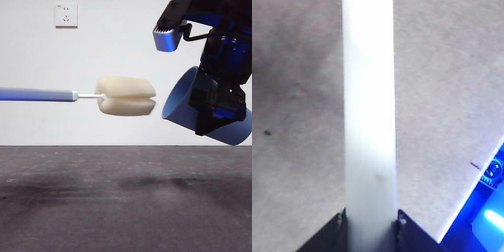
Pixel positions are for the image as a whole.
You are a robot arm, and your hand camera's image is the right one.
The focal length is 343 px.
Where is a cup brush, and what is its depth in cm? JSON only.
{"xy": [367, 107], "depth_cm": 11.3}
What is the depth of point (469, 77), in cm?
25.8
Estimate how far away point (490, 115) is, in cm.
25.6
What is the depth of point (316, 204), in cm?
25.8
